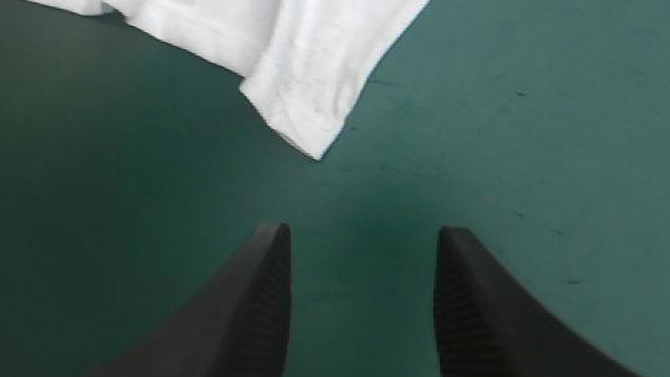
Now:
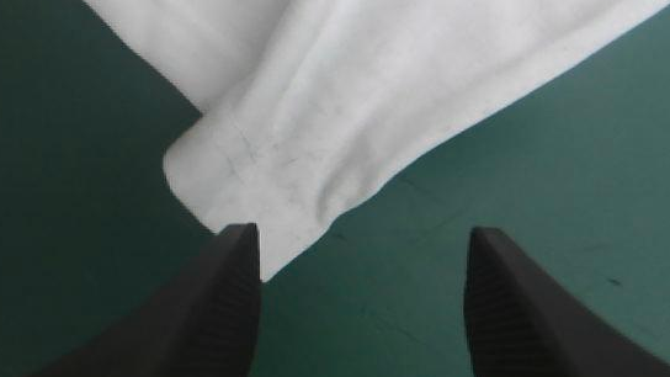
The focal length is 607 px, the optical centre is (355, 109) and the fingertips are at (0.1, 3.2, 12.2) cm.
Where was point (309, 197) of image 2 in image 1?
[327, 107]
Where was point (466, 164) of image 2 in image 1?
[406, 59]
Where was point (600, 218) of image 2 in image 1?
[494, 60]
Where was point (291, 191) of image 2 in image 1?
[315, 104]
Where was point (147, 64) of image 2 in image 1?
[216, 65]
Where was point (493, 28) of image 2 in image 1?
out of view
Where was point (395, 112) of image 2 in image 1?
[357, 44]
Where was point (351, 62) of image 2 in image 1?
[324, 25]
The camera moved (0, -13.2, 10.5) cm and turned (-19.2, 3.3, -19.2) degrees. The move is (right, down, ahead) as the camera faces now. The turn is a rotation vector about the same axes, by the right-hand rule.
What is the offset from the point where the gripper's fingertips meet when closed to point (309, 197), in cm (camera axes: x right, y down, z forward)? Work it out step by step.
Same point in image 1: (327, 107)
Lens distortion: small
With the camera's turn undone = (327, 107) rotated by (19.2, -3.3, 19.2) degrees = (327, -117)
Shift in y = -117 - 197 = -314 px
Pixels from centre = -117 - 109 = -226 px
Depth = (focal length * move down - pixels from centre * move ahead) / shift = (607 * (-13.2) - (-226) * 10.5) / (-314) = (-8012.4 - (-2373)) / (-314) = -5639.4 / (-314) = 18.0 cm
Right of the camera = (x - centre x) * depth / focal length = (309 - 355) * 18.0 / 607 = -1.4 cm
Down from the camera = (y - centre y) * depth / focal length = (197 - 109) * 18.0 / 607 = 2.6 cm
Offset = (right, down, depth) - fingertips = (-1.4, 2.6, 18.0) - (0.1, 3.2, 12.2) = (-1.5, -0.6, 5.8) cm
Is that point where the fingertips would close? no
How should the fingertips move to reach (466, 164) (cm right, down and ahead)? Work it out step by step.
Same point in image 1: (406, 59)
Lens distortion: small
With the camera's turn undone = (406, 59) rotated by (19.2, -3.3, 19.2) degrees = (425, -139)
Shift in y = -139 - 164 = -303 px
Pixels from centre = -139 - 109 = -248 px
Depth = (focal length * move down - pixels from centre * move ahead) / shift = (607 * (-13.2) - (-248) * 10.5) / (-303) = (-8012.4 - (-2604)) / (-303) = -5408.4 / (-303) = 17.8 cm
Right of the camera = (x - centre x) * depth / focal length = (466 - 355) * 17.8 / 607 = 3.3 cm
Down from the camera = (y - centre y) * depth / focal length = (164 - 109) * 17.8 / 607 = 1.6 cm
Offset = (right, down, depth) - fingertips = (3.3, 1.6, 17.8) - (0.1, 3.2, 12.2) = (3.2, -1.6, 5.6) cm
Is that point where the fingertips would close? no
